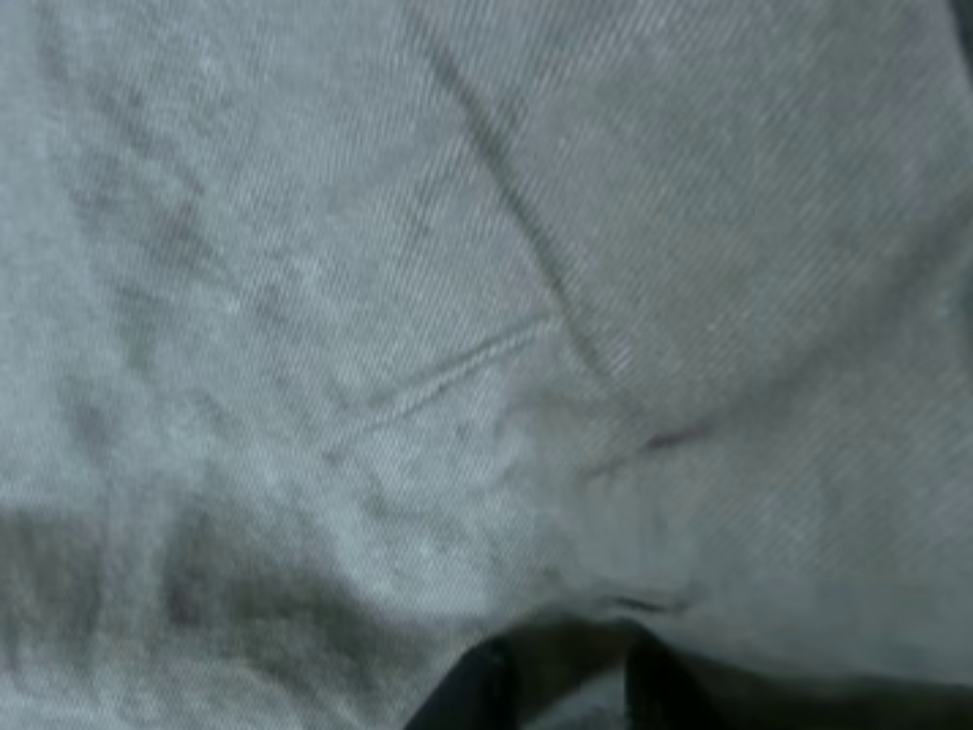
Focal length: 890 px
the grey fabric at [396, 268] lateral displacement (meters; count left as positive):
0.018
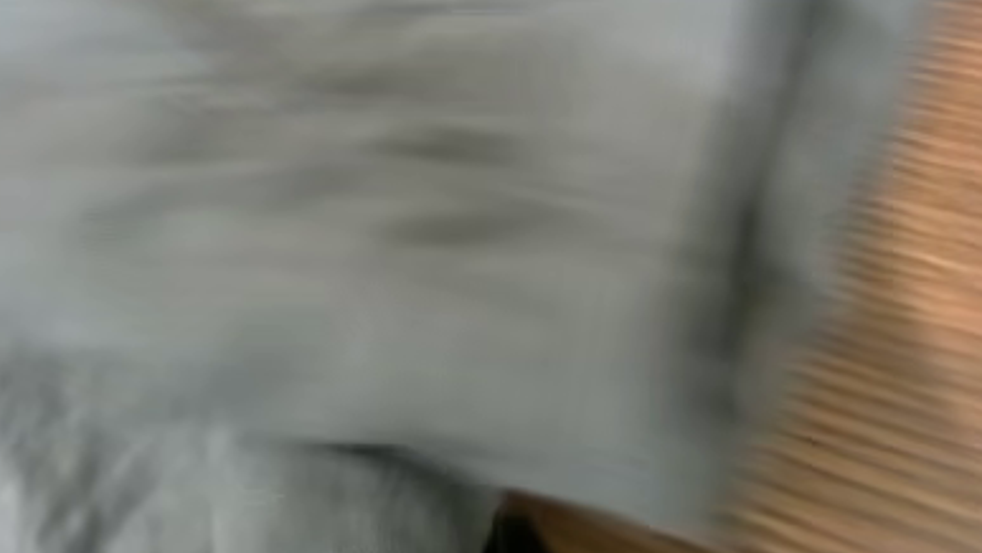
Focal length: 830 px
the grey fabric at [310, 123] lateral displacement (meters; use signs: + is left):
0.030
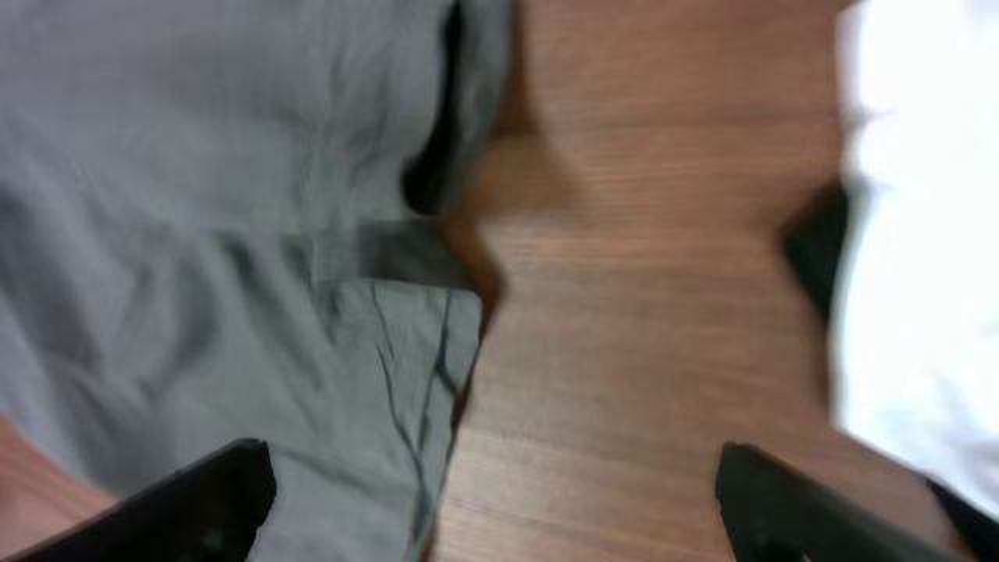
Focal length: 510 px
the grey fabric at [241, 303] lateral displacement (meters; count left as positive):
0.151
